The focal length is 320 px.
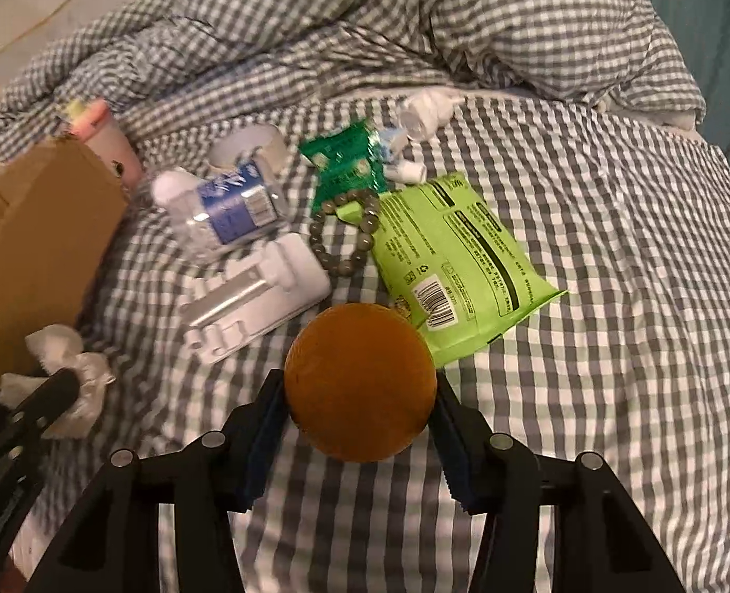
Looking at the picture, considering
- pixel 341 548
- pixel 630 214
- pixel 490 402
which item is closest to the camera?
pixel 341 548

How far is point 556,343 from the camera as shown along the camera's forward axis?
18.3 cm

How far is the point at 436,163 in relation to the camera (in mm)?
275

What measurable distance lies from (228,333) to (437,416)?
0.520ft

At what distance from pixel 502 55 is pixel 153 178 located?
0.470m

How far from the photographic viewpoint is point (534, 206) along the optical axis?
9.17 inches

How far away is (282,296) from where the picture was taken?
210mm

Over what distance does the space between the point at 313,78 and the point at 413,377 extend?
1.370 ft

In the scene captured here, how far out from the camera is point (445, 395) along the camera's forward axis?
9.7 cm

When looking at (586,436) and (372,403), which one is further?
(586,436)

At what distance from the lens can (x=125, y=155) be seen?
1.088 feet

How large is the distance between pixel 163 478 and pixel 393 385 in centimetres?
6.8

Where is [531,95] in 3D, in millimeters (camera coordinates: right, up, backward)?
(226, 269, -332)

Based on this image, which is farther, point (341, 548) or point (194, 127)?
point (194, 127)

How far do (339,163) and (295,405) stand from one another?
0.209 m

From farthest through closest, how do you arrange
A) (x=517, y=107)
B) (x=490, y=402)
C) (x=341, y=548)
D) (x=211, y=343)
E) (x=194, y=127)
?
(x=194, y=127), (x=517, y=107), (x=211, y=343), (x=490, y=402), (x=341, y=548)

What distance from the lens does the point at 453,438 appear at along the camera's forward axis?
0.080 meters

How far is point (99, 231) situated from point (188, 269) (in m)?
0.105

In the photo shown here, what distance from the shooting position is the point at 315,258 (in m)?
0.226

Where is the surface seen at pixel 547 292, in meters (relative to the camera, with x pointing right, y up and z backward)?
(0.108, 0.002, -0.171)

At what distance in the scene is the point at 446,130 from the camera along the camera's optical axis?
0.303m

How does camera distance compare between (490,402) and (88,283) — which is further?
(88,283)

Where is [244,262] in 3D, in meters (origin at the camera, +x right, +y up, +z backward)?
(-0.089, 0.025, -0.228)
